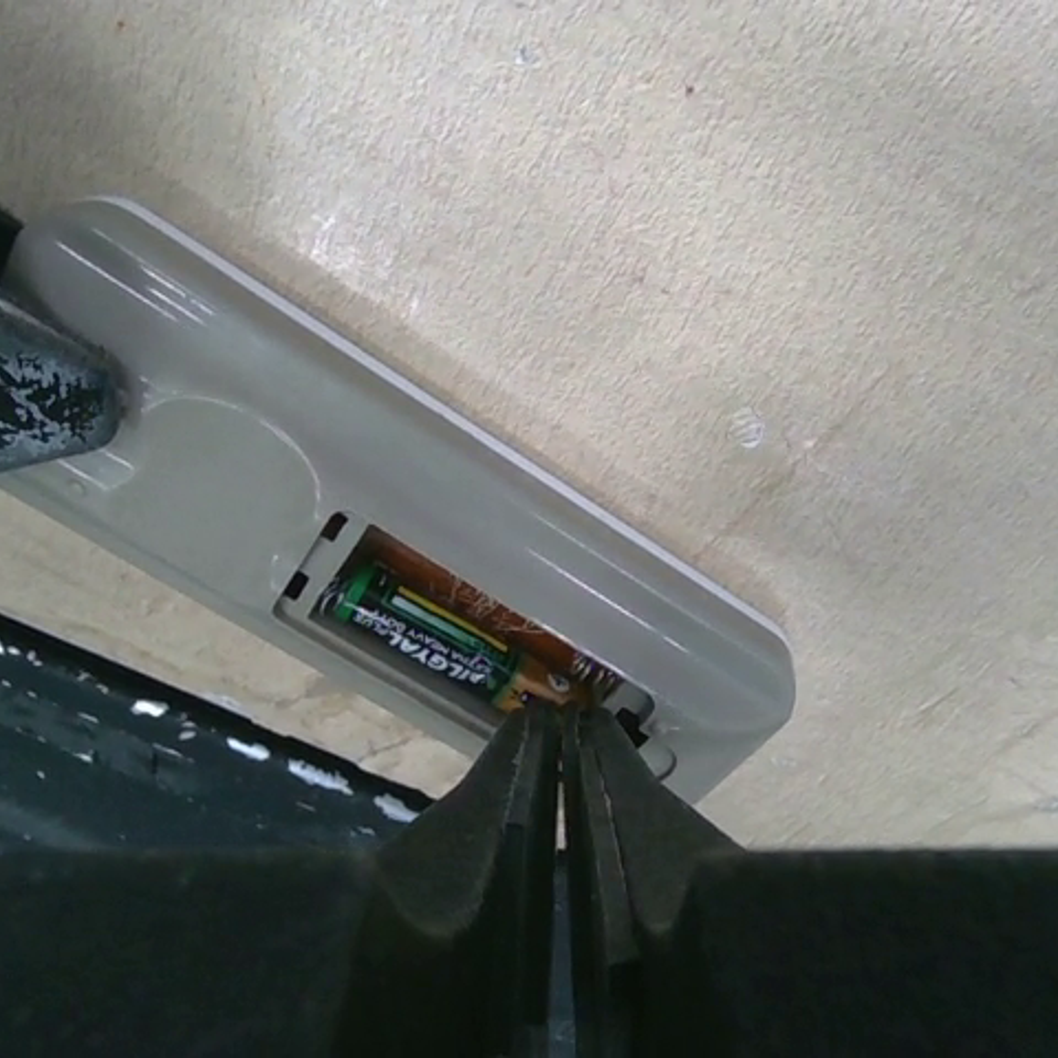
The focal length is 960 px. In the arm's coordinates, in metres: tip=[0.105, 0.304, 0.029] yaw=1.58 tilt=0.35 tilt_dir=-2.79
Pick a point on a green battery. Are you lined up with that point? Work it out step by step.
Green battery: pixel (468, 660)
Going straight down, the gripper lands at: (577, 636)
Error right in the image ≈ -0.014 m
Error up in the image ≈ 0.008 m (measured in the arm's xy plane; from this camera angle, the point appears below the landing spot)
Image right, in the arm's axes = (cos(yaw), sin(yaw)) = (cos(1.58), sin(1.58)) = (-0.009, 1.000)
Image up, in the arm's axes = (-sin(yaw), cos(yaw)) = (-1.000, -0.009)
Move = error right * image right + error up * image up = -0.014 * (-0.009, 1.000) + 0.008 * (-1.000, -0.009) = (-0.008, -0.014) m
New position = tip + move = (0.105, 0.304) + (-0.008, -0.014) = (0.097, 0.290) m
Length of the move = sqrt((-0.008)^2 + (-0.014)^2) = 0.016 m
Lined up (within 0.02 m)? 0.016 < 0.02, so yes
